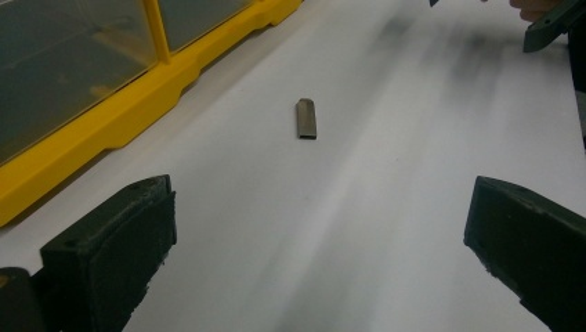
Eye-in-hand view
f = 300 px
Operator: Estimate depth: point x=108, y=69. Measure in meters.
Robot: 0.168 m
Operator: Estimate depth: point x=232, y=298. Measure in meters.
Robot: 0.144 m
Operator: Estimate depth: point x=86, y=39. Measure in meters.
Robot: 0.148 m
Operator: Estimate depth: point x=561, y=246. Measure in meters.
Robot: 0.064 m
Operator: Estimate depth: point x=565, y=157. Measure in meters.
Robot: 0.228 m
